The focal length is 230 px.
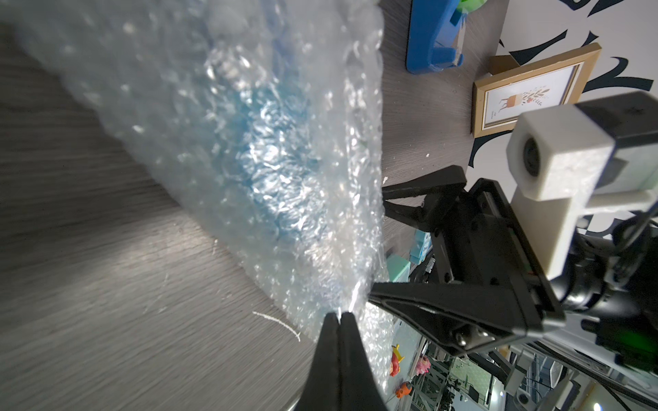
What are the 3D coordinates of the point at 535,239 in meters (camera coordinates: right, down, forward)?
(0.116, 0.023, 0.134)

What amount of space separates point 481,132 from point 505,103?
3.05 inches

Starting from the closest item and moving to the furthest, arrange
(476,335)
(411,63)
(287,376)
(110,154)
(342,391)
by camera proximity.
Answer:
(342,391), (110,154), (476,335), (287,376), (411,63)

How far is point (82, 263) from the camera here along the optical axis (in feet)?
0.279

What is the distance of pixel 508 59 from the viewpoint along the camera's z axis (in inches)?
21.00

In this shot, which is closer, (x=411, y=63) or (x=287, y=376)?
(x=287, y=376)

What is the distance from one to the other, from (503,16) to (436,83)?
43.5cm

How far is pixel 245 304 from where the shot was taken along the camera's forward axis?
0.497 ft

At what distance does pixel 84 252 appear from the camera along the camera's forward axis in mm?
85

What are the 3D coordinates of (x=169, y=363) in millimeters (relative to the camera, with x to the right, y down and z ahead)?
(-87, 82, 121)

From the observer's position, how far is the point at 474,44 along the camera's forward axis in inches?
16.43

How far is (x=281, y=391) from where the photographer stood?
0.209 metres

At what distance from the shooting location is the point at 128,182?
89mm

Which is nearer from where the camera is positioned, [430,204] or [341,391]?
[341,391]

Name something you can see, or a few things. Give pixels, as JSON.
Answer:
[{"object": "bubble wrap", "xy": [199, 89]}]

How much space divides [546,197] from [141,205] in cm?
17.3

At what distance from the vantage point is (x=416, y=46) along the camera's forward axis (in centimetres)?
22.5

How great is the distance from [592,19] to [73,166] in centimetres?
92.0
